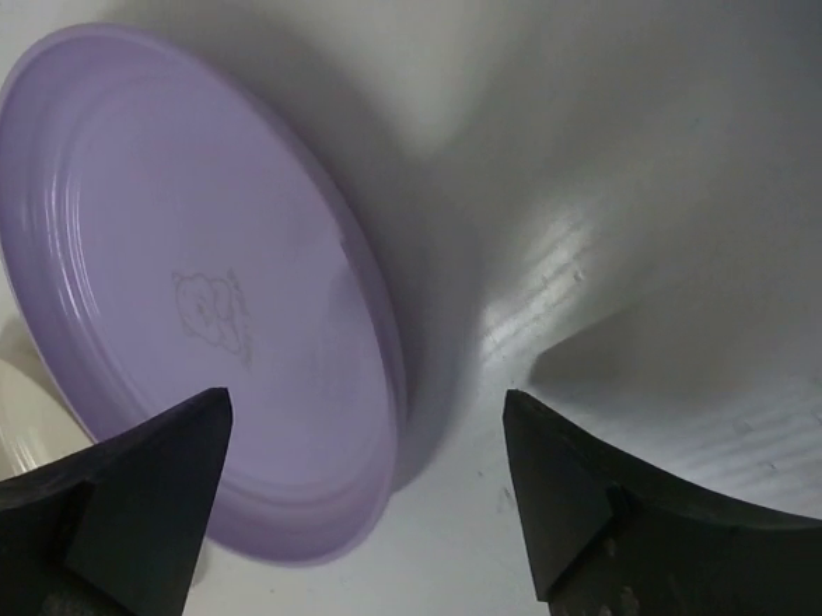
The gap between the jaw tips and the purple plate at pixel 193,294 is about 108 mm.
